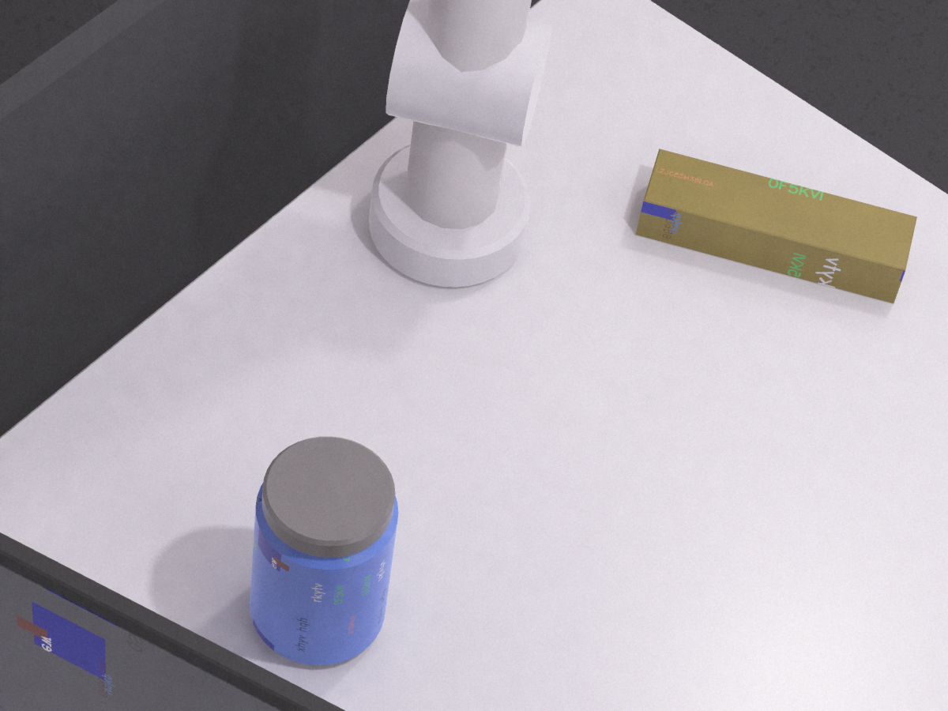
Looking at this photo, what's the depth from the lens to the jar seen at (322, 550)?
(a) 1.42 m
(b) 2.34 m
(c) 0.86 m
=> a
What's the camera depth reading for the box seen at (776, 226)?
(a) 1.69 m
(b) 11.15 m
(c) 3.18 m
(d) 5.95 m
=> a
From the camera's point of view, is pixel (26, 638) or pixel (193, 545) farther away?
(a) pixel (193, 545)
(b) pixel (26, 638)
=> a
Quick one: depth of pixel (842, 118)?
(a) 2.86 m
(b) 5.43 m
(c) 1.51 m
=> a
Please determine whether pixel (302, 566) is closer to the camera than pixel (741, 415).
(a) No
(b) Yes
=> b
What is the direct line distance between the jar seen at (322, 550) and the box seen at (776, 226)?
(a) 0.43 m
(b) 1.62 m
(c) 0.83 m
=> a
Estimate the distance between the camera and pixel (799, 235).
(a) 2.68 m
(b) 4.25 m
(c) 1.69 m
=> c
